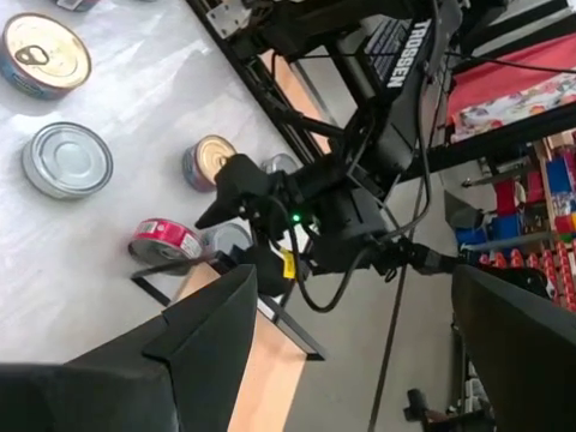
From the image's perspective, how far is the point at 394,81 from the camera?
41.2 centimetres

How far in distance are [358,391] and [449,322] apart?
1682 millimetres

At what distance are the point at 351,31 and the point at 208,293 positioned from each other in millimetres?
1063

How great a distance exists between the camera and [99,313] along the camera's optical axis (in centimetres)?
47.3

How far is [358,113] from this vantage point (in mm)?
411

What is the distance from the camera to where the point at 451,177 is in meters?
4.411

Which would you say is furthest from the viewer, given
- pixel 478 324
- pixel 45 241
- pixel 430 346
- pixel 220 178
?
pixel 430 346

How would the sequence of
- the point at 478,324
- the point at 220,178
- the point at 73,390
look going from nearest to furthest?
the point at 73,390, the point at 478,324, the point at 220,178

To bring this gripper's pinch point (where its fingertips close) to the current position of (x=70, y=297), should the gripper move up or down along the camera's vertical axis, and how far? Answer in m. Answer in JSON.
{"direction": "down", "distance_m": 0.071}

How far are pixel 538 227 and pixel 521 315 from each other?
4.394m

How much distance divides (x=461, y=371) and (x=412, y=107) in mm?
3608

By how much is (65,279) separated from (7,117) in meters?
0.189

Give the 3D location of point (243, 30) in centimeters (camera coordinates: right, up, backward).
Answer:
(-8.1, 33.9, -72.1)

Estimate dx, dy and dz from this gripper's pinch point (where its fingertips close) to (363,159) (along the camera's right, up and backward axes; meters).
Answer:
(0.059, 0.078, -0.285)

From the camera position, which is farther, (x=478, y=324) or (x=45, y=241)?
(x=45, y=241)

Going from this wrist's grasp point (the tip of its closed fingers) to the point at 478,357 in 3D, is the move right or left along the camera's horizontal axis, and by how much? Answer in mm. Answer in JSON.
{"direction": "right", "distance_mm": 27}

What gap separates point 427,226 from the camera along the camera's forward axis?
3622 mm

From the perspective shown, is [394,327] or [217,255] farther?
[394,327]

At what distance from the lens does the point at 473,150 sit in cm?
70.2

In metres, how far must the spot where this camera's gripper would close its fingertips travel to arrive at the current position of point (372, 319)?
2.552

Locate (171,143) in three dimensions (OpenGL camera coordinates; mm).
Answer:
(-176, 110, -608)

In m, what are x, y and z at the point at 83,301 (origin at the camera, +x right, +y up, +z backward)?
(-0.234, -0.099, -0.463)

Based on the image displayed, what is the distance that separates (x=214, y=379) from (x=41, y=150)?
1.476 feet

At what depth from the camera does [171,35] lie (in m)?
0.660

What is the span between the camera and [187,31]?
690mm

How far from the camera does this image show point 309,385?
1910 mm
